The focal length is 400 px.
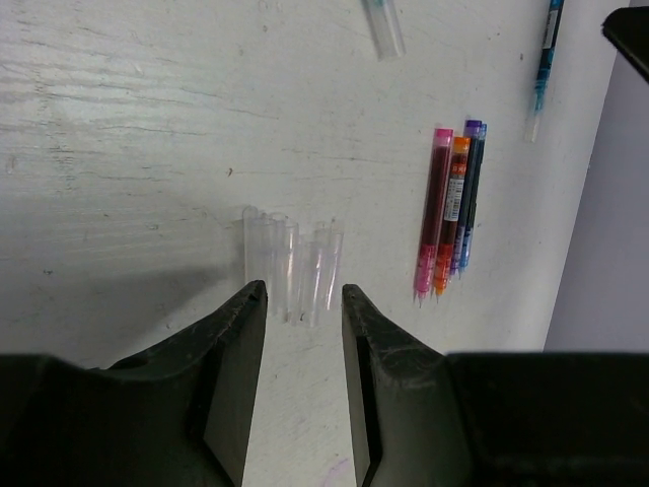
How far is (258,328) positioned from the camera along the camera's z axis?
0.14 m

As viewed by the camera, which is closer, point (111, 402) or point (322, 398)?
point (111, 402)

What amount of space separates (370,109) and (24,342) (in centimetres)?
17.0

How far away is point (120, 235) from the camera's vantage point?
0.12 m

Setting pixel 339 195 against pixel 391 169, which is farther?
pixel 391 169

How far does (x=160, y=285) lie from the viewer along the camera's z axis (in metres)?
0.14

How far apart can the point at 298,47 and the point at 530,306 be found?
53.1cm

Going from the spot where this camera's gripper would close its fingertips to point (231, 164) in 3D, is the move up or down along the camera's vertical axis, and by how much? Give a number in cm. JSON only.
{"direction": "up", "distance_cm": 4.8}

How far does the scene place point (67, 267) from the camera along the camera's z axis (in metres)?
0.12

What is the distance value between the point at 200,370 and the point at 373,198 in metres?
0.16

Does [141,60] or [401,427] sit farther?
[141,60]

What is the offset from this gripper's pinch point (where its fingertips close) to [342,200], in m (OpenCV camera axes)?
(0.018, -0.040, 0.051)

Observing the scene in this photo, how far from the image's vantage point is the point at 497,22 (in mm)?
278

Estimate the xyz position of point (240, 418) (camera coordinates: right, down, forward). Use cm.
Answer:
(-2.1, 4.7, 11.0)

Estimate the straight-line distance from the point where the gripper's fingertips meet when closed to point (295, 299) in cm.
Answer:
4.4

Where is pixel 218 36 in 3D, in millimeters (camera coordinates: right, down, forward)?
(-33, -71, 133)

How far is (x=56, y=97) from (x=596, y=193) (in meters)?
0.76

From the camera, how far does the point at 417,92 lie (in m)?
0.23

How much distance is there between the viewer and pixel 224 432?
91 mm

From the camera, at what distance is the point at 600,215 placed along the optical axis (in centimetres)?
64.7

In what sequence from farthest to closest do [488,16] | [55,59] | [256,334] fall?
1. [488,16]
2. [256,334]
3. [55,59]

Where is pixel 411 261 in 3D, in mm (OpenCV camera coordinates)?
(64, 9, 269)

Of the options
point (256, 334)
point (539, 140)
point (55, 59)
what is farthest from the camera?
point (539, 140)

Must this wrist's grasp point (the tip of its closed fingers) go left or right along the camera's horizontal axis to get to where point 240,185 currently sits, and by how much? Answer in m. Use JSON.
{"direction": "left", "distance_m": 0.024}

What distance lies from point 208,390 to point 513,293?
1.563 feet

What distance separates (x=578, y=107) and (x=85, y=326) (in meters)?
0.58

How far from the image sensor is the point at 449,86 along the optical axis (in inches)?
9.88
